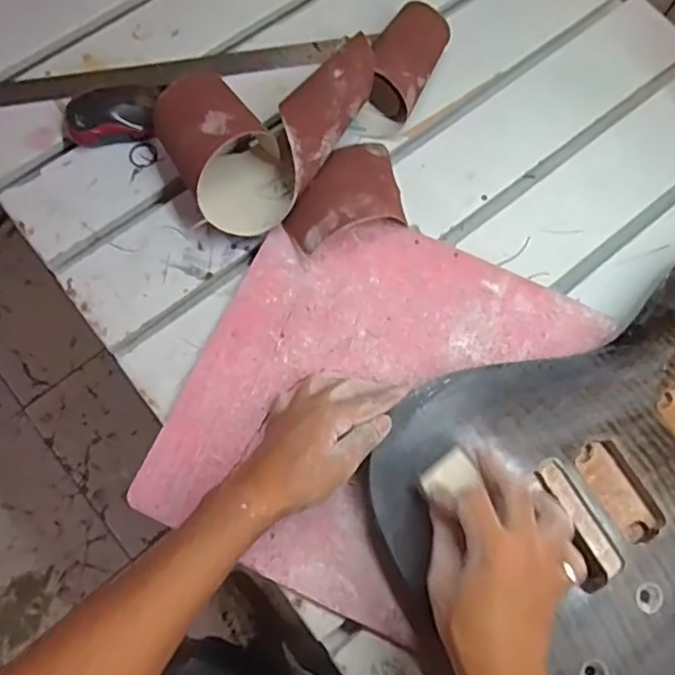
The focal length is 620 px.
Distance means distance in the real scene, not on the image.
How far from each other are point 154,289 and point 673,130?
1.834 ft

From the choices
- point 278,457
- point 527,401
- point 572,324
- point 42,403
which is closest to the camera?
point 278,457

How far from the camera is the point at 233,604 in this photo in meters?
1.235

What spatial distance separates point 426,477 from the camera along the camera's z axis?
0.483 m

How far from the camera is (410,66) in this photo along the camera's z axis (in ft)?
1.933

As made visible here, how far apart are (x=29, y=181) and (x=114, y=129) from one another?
0.314ft

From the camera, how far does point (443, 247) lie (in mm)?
594

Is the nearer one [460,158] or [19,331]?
[460,158]

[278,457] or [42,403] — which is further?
[42,403]

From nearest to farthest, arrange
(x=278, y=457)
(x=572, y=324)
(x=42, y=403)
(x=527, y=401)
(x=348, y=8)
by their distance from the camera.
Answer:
(x=278, y=457)
(x=527, y=401)
(x=572, y=324)
(x=348, y=8)
(x=42, y=403)

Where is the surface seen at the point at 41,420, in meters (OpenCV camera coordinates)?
(-0.625, 0.174, 1.321)

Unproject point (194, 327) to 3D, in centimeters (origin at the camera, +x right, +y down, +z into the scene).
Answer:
(-13.1, -1.0, 57.3)

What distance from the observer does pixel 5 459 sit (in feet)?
4.259

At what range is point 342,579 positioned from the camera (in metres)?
0.516

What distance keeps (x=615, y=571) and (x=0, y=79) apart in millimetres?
735

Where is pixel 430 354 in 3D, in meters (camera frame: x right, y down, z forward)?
(0.084, 0.015, 0.567)

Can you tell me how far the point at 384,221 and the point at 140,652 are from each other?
1.325ft

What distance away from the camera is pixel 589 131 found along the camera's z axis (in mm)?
648

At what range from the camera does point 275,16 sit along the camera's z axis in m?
0.666

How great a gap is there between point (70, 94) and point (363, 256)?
1.087 ft

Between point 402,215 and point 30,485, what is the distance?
1.058m

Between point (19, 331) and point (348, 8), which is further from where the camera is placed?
point (19, 331)

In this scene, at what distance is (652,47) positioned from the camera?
0.676 metres
